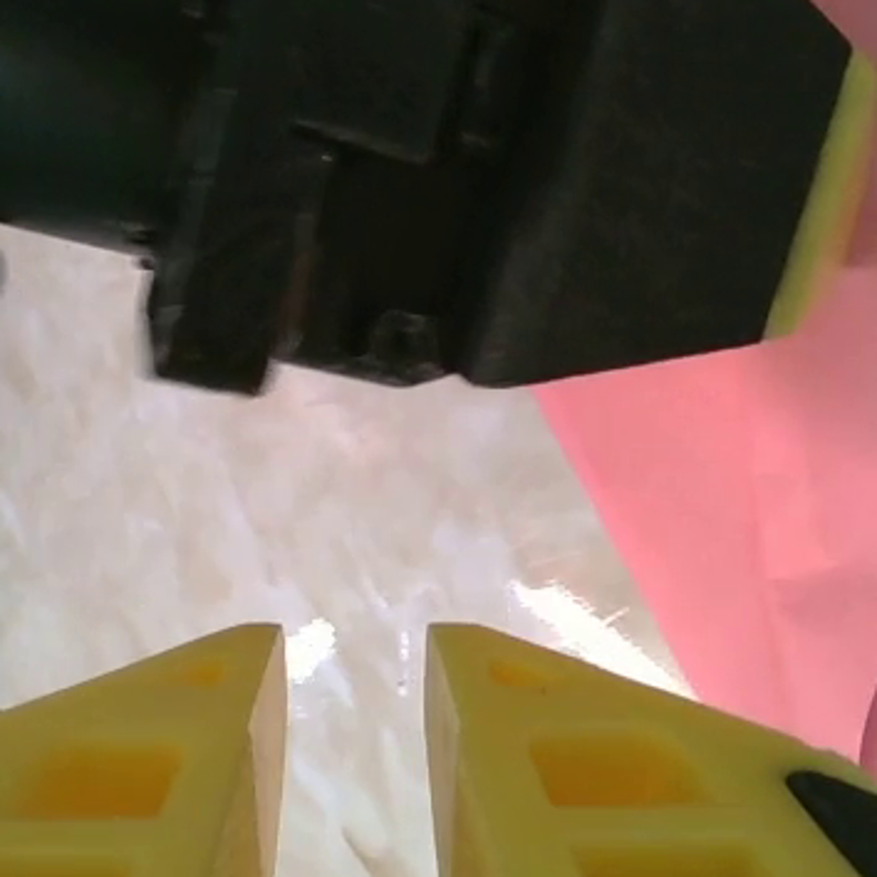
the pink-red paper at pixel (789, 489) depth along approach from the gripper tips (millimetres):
55
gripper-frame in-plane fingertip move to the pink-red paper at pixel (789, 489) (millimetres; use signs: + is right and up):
[68, -20]
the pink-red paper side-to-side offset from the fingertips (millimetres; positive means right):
68
